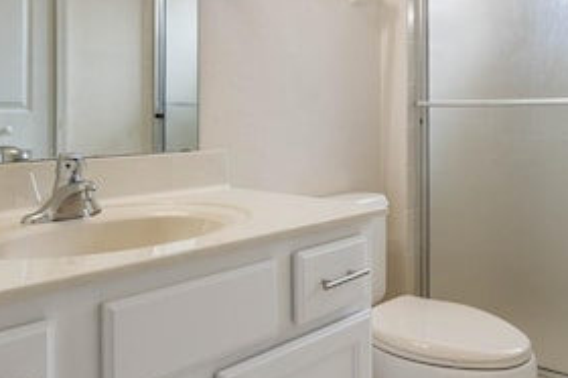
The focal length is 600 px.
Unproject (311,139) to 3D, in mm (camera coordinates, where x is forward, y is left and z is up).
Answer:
(1860, -90, 158)

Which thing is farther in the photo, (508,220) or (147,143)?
(508,220)

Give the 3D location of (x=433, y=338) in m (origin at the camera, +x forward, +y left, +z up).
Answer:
(1.52, -0.38, -0.37)

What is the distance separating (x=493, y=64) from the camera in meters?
1.90

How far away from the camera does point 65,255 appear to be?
1.17 m

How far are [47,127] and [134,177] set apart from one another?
8.7 inches

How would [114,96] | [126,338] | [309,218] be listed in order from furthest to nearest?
[114,96] → [309,218] → [126,338]

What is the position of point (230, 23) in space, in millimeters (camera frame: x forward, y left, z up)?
(1602, 139, 446)

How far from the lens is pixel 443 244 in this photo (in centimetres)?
209

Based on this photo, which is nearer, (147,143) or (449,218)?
(147,143)

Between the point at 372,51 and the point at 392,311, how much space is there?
2.92 feet

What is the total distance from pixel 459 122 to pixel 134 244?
1.20 meters

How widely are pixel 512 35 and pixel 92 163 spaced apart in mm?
1314

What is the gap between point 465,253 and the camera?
2.04 m

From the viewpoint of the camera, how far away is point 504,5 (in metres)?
1.85

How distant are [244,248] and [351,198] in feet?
3.06

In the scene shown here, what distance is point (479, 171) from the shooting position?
1972 mm

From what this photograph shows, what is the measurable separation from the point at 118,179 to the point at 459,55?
1206 millimetres

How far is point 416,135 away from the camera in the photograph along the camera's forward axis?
209 centimetres

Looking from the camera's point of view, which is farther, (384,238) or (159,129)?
(384,238)

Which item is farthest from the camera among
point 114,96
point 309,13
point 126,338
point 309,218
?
point 309,13

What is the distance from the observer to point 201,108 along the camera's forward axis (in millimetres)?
1562

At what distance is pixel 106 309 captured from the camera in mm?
861
